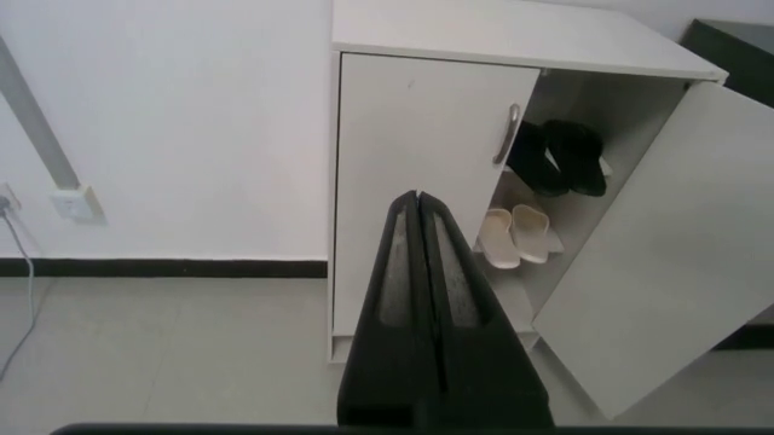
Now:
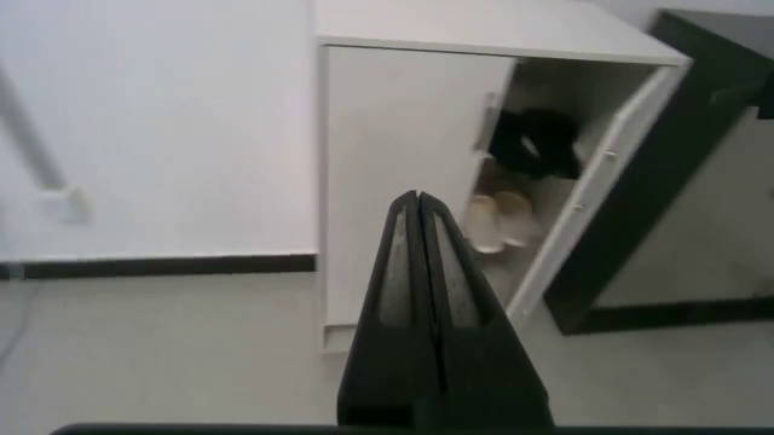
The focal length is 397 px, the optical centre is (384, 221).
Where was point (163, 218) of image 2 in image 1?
[175, 220]
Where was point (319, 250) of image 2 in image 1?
[329, 257]
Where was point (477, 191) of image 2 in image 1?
[493, 205]
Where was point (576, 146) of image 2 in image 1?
[602, 162]
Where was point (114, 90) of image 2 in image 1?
[130, 91]
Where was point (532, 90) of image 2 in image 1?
[555, 102]
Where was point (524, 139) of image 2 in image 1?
[546, 153]
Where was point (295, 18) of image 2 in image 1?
[313, 23]
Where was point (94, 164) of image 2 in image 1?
[109, 165]
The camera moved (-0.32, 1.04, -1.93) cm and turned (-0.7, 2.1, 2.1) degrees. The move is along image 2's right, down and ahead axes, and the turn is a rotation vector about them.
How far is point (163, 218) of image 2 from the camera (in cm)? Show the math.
In image 1: (175, 220)
Lens distortion: small
Corrected for the turn = (175, 220) rotated by (0.7, -2.1, -2.1) degrees = (156, 223)
Parallax in x = 156 - 163 = -7 px, too small to triangulate
Estimated depth ≈ 79.2 cm
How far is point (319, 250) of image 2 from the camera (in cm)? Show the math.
In image 1: (329, 257)
Lens distortion: small
Corrected for the turn = (329, 257) rotated by (0.7, -2.1, -2.1) degrees = (315, 255)
Parallax in y = 255 - 250 = 5 px, too small to triangulate
Estimated depth ≈ 56.5 cm
